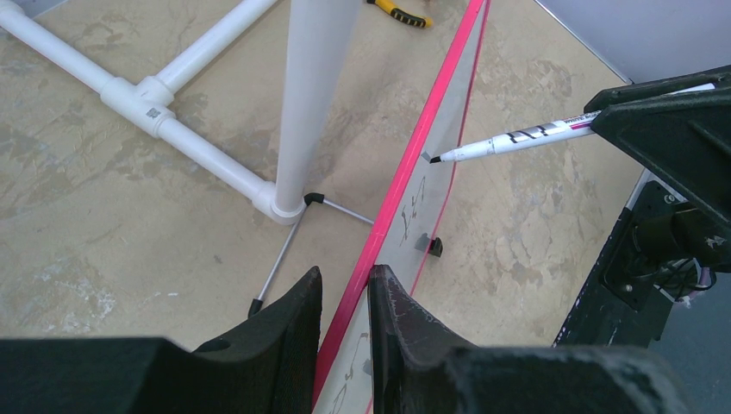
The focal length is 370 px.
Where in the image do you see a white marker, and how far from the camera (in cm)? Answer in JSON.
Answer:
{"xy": [517, 138], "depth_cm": 18.8}

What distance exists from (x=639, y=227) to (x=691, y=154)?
43.6 centimetres

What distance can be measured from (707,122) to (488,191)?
1.109 feet

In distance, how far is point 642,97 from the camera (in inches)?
6.73

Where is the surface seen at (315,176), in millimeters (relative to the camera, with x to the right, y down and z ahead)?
(-65, -40, 438)

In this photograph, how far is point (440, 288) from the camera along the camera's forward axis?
44.1cm

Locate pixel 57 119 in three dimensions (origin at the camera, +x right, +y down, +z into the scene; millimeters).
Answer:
(-329, -95, 384)

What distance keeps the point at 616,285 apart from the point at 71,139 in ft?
2.223

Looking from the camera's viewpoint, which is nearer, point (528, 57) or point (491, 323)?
point (491, 323)

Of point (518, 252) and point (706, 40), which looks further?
point (706, 40)

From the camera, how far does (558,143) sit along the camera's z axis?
544 millimetres

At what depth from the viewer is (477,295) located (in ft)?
1.479

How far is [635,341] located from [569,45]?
46.2 centimetres

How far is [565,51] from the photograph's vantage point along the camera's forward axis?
0.600 m

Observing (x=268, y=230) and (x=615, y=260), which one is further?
(x=615, y=260)

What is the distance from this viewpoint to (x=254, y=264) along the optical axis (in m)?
0.396

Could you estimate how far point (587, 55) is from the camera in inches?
24.07

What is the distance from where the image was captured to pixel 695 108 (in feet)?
0.504
